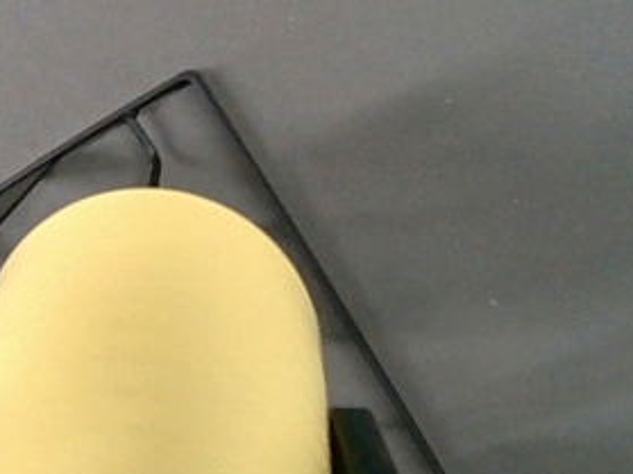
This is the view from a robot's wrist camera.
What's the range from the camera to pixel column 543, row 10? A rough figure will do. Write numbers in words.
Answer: twenty-nine centimetres
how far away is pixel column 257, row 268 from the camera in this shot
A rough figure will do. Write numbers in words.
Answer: fifteen centimetres
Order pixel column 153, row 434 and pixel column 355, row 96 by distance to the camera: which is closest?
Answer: pixel column 153, row 434
